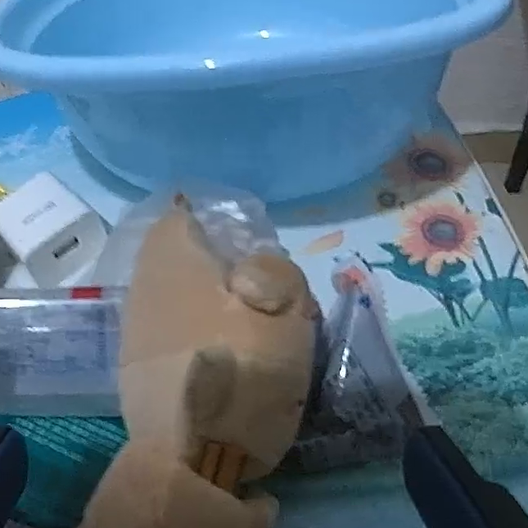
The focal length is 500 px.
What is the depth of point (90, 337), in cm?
13.7
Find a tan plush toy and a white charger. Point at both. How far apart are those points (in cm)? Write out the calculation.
Tan plush toy: at (214, 376), depth ≈ 10.5 cm
White charger: at (42, 221), depth ≈ 20.2 cm
Difference in the image plane ≈ 8.7 cm
Depth difference = 20.2 − 10.5 = 9.7 cm
Total distance = √(difference in the image plane² + depth difference²) = √(8.7² + 9.7²) = 13.0 cm
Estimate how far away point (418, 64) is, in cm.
15.4
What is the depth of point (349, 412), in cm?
13.5
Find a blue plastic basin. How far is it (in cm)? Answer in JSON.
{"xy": [269, 51], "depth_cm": 12.3}
